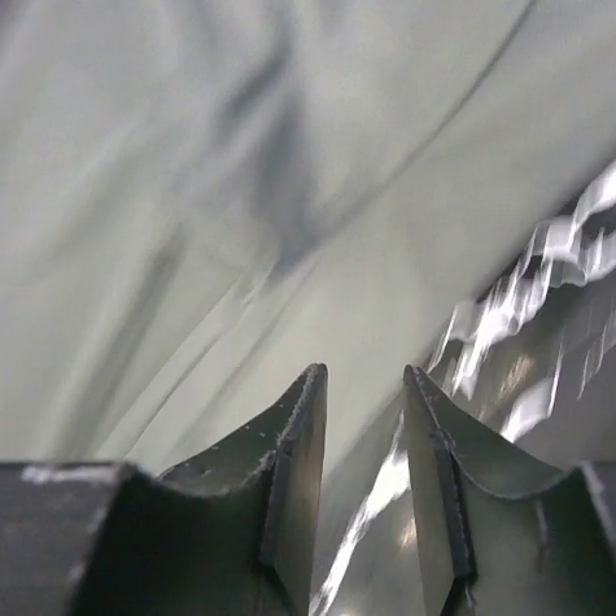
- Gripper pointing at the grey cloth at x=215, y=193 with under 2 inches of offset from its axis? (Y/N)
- N
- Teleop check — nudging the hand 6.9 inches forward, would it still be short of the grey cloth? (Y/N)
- N
